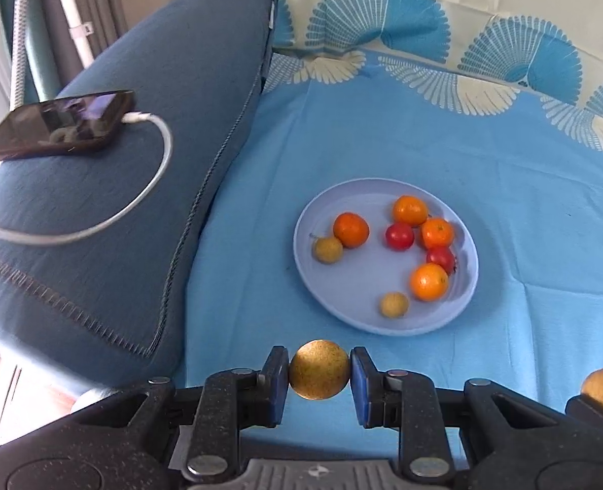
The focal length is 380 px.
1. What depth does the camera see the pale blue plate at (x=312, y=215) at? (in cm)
Around 40.0 centimetres.
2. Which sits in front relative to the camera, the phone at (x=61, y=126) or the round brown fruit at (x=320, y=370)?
Pretty sure it's the round brown fruit.
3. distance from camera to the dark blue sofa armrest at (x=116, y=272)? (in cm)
Roughly 25.7 centimetres.
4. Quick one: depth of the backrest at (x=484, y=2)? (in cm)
Roughly 49.7 centimetres.
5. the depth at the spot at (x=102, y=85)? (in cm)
Roughly 31.8 centimetres.
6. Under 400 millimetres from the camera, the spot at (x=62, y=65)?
Nope
